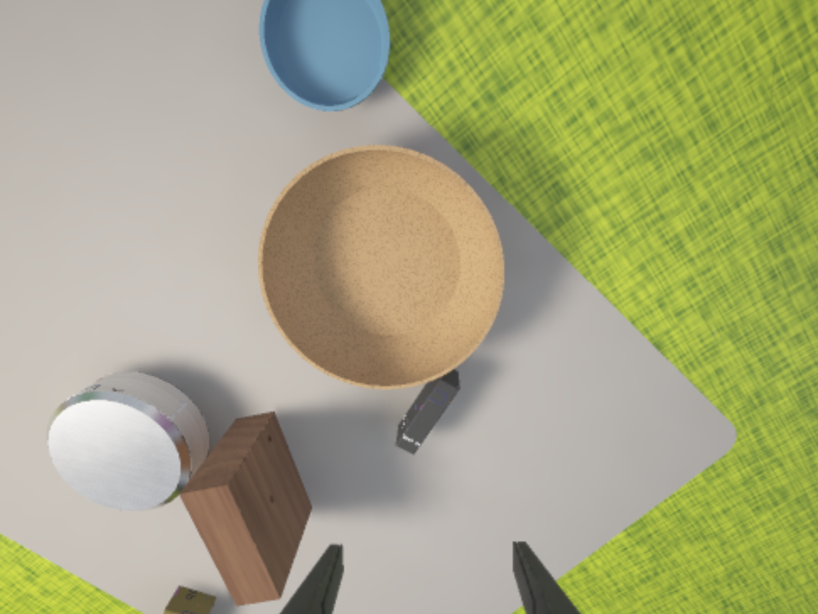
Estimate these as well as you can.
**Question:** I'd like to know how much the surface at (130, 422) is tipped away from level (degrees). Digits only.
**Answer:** 0

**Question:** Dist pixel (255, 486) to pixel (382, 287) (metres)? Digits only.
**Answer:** 0.132

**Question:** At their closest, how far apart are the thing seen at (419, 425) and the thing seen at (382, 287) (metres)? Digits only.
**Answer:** 0.007

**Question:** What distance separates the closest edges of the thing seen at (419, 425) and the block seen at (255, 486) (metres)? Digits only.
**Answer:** 0.076

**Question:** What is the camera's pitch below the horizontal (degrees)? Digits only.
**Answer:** 73

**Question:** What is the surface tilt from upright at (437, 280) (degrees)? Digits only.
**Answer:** 90

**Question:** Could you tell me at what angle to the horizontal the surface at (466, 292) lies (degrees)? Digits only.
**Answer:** 42

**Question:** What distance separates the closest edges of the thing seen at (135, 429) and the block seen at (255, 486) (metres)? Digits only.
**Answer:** 0.018

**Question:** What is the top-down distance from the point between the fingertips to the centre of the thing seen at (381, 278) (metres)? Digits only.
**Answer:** 0.059

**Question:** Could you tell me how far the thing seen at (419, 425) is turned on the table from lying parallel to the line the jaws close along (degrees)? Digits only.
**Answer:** 58

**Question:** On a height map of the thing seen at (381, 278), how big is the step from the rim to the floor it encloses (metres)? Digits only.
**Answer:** 0.032

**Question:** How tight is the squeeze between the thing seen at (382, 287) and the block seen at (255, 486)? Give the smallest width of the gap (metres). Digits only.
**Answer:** 0.061

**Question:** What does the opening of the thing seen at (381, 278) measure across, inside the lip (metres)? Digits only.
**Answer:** 0.119

